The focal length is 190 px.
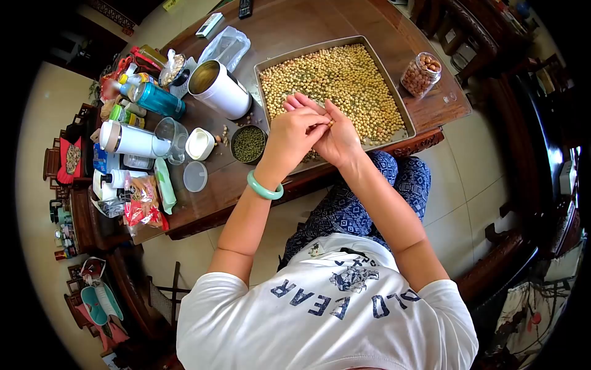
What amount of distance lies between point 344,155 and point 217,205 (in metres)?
0.313

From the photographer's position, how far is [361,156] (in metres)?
0.304

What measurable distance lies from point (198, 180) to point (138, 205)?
0.205 meters

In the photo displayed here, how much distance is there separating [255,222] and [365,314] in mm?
240

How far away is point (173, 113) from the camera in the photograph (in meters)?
0.401

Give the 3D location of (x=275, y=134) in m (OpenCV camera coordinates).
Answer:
(-0.042, -0.074, 0.269)

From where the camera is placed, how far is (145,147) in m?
0.372

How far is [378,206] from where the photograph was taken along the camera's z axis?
12.35 inches

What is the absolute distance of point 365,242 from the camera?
42.3cm

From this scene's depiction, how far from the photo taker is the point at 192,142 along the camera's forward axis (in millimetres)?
412

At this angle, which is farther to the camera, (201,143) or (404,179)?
(404,179)

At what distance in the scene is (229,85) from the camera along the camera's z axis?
0.305 meters

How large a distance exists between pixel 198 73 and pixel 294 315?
444mm

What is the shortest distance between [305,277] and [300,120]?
0.236m

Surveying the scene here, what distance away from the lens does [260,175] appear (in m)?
0.287

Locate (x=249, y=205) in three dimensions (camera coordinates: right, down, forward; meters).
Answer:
(-0.092, 0.035, 0.305)

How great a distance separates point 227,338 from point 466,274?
1.030 meters

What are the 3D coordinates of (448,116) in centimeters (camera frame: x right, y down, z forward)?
(35.6, -16.7, 34.2)

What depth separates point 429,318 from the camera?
0.146m
